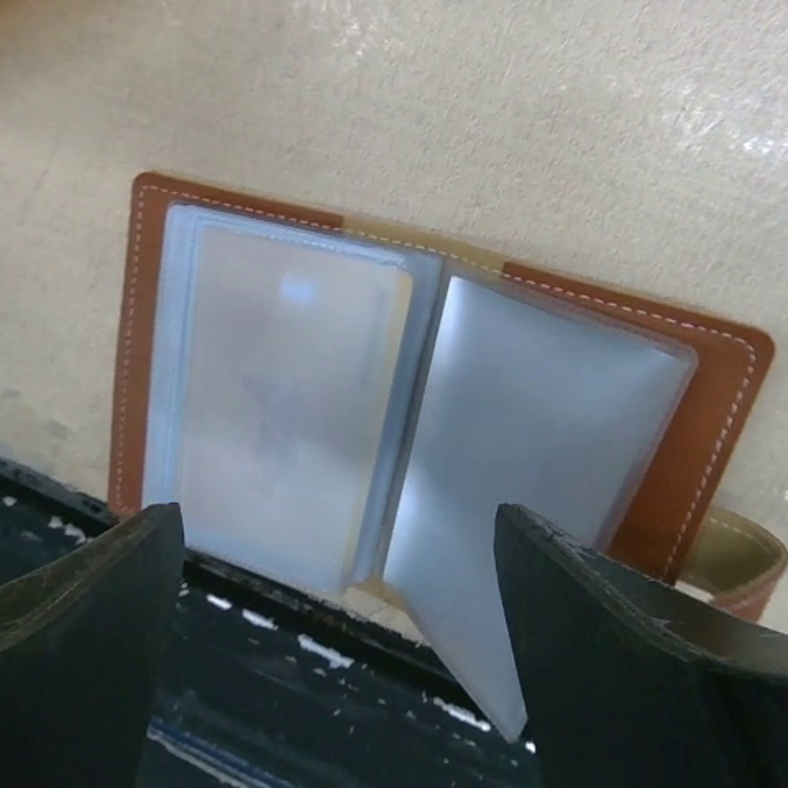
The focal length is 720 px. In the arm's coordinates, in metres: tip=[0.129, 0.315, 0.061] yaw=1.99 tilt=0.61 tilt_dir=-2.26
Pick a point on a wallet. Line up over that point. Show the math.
Wallet: pixel (381, 381)
Going straight down, the gripper lands at: (385, 463)
Gap right in the picture ≈ -0.001 m
Gap up in the picture ≈ 0.022 m
Picture right, in the arm's axes = (cos(yaw), sin(yaw)) = (cos(1.99), sin(1.99)) = (-0.407, 0.913)
Picture up, in the arm's axes = (-sin(yaw), cos(yaw)) = (-0.913, -0.407)
Move = gap right * picture right + gap up * picture up = -0.001 * (-0.407, 0.913) + 0.022 * (-0.913, -0.407) = (-0.020, -0.010) m
Goal = tip + move = (0.129, 0.315) + (-0.020, -0.010) = (0.109, 0.305) m
Distance to move = sqrt((-0.020)^2 + (-0.010)^2) = 0.022 m
Lined up to begin with (within 0.02 m)? 0.022 >= 0.02, so no
